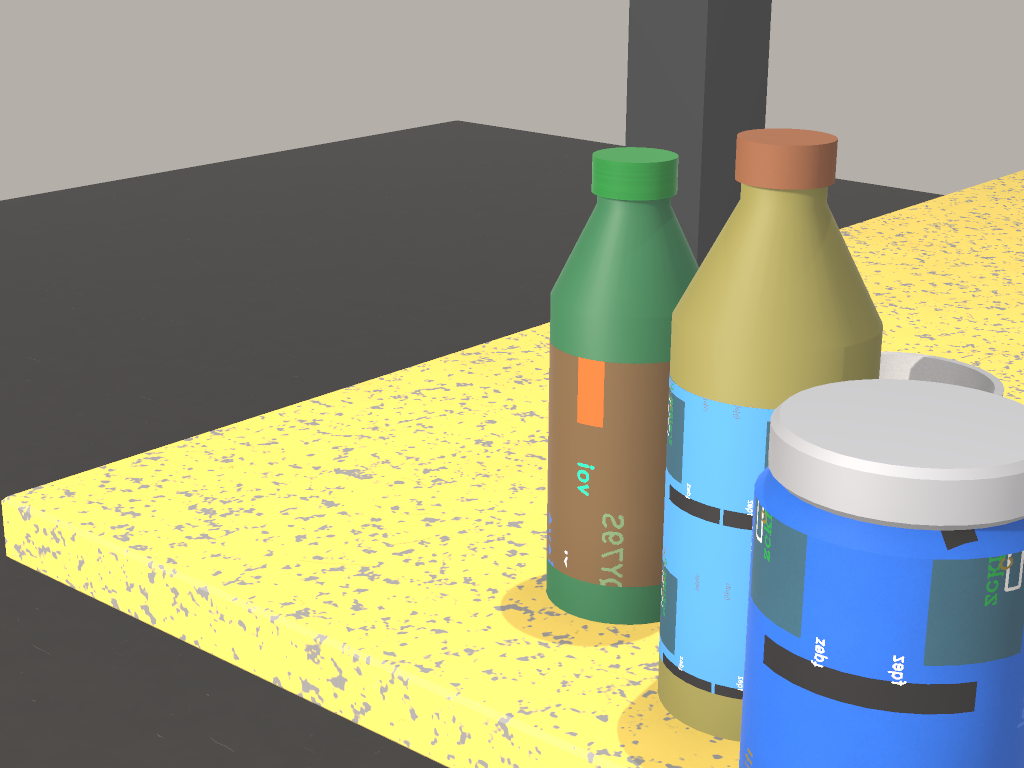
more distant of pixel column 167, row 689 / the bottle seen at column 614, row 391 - pixel column 167, row 689
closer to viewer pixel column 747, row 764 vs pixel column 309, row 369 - pixel column 747, row 764
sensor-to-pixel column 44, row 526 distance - 71.1 cm
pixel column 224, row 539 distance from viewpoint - 68.7 cm
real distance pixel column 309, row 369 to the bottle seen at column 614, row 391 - 314.4 cm
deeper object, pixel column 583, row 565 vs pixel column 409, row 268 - pixel column 409, row 268
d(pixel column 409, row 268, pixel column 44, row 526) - 385.5 cm
